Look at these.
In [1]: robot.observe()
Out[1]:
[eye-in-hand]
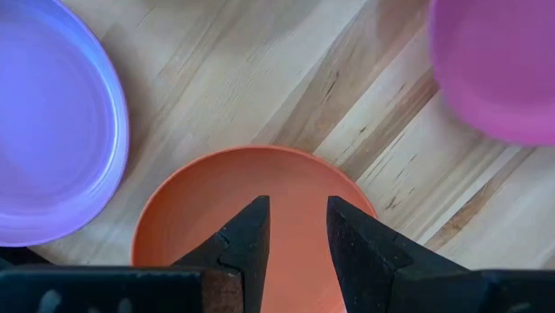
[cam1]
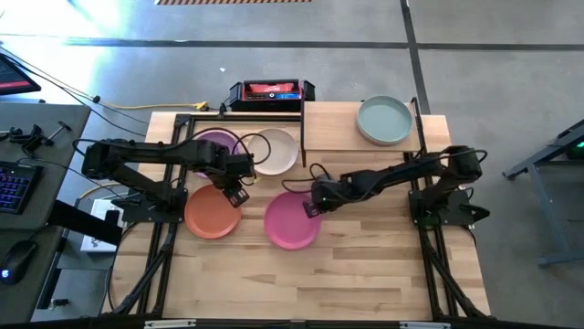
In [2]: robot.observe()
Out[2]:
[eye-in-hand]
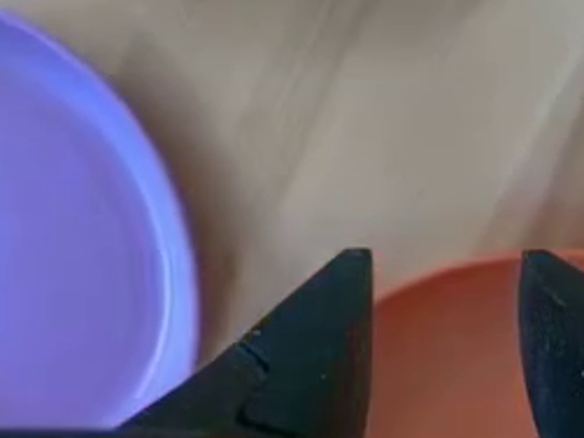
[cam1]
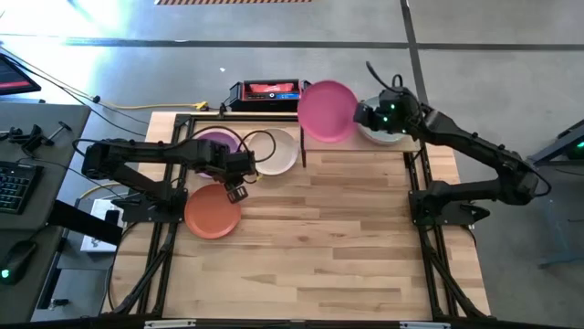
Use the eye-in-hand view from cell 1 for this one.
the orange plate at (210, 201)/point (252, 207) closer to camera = point (252, 207)
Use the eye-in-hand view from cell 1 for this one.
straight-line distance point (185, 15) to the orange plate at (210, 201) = 14.3 centimetres
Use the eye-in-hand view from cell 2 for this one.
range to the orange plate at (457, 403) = 25.1 centimetres
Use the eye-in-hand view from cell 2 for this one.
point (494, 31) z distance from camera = 22.7 centimetres
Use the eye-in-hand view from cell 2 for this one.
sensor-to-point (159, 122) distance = 26.4 centimetres
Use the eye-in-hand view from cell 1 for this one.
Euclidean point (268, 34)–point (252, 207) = 16.5 centimetres
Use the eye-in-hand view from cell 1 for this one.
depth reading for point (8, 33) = 20.8 centimetres
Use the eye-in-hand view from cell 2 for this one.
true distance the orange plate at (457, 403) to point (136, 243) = 12.1 centimetres
